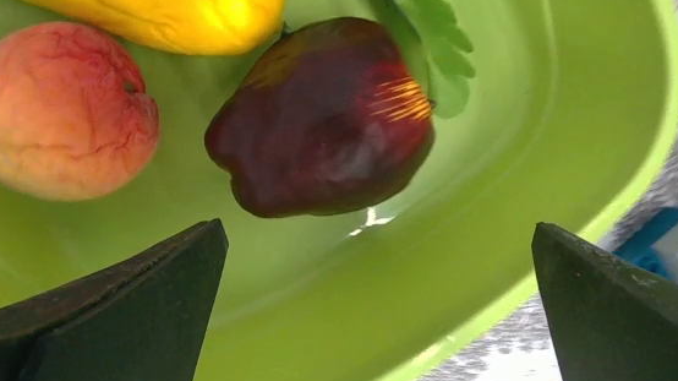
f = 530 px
Pushing the peach over toward the dark maroon apple: right or left, camera view?
A) right
B) left
A)
After rotating this photo by 360 degrees, is the peach to the left or right of the dark maroon apple?
A) right
B) left
B)
